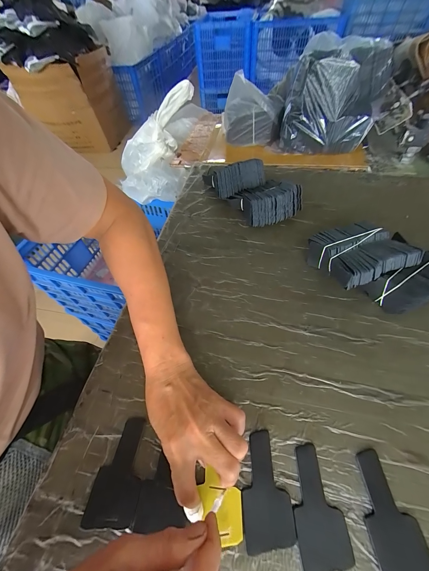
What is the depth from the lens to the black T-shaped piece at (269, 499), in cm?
22.5
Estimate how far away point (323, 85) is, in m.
0.461
